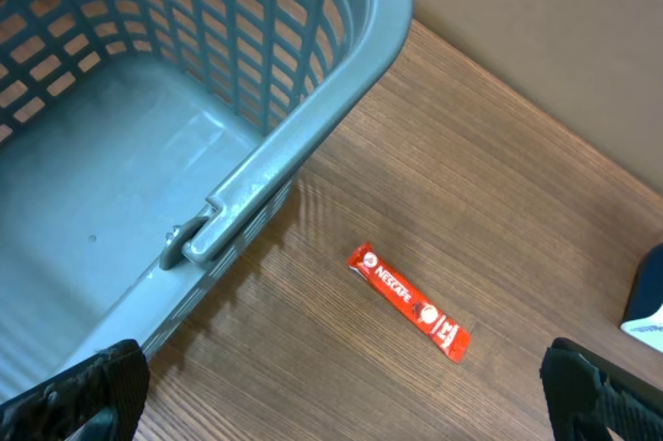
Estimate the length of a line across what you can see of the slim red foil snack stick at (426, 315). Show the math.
Physical size: about 15.7 cm
Edges: (355, 250), (465, 351)
Size in pixels = sqrt((465 - 355)^2 + (351 - 250)^2) = 149 px
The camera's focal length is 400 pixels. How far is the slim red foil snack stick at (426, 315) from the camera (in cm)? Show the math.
Distance from the camera = focal length * physical size / size in pixels = 400 * 15.7 / 149 = 42.1 cm
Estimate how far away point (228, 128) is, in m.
0.414
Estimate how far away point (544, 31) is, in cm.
43.5
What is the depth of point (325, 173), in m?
0.451
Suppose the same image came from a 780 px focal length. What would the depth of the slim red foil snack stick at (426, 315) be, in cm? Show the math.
Distance from the camera = focal length * physical size / size in pixels = 780 * 15.7 / 149 = 82.2 cm
